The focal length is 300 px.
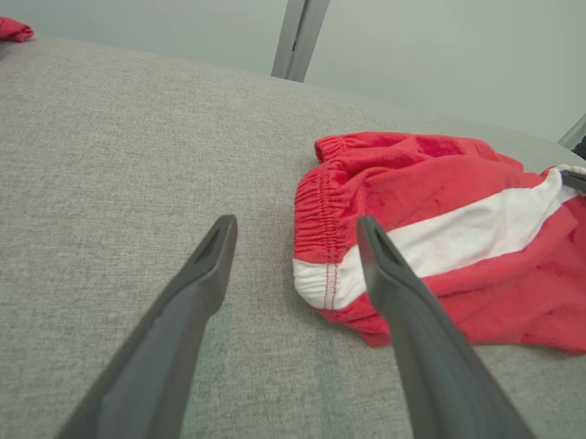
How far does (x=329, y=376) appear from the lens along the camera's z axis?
13.3cm

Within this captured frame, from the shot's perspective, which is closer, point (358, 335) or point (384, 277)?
point (384, 277)

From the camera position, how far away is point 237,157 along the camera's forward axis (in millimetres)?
206

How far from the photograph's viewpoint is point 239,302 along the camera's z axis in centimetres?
14.1

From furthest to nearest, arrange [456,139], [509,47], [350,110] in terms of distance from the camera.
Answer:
1. [509,47]
2. [350,110]
3. [456,139]

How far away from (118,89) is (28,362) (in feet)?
0.66

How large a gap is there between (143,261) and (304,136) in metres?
0.16

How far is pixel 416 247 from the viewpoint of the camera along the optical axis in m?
0.15

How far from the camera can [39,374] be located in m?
0.10

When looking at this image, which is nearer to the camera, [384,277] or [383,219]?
[384,277]

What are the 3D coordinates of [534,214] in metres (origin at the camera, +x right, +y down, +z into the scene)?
(0.150, -0.003, 0.183)

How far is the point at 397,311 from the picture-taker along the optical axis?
0.08m

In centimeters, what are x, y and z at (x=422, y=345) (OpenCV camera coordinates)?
(2.8, 2.7, 6.5)

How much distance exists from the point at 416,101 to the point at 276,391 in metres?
0.79

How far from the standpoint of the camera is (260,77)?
1.095 ft

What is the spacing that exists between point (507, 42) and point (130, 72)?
32.38 inches

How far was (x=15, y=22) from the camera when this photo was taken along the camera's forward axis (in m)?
0.24

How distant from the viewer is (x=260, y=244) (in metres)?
0.16

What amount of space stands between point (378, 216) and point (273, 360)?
0.260ft

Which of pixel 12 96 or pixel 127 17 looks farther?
pixel 127 17

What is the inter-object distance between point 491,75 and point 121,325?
930mm

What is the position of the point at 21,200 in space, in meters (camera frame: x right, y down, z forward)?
(-0.134, -0.009, 0.140)

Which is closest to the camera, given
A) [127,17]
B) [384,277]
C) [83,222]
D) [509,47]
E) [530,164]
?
[384,277]
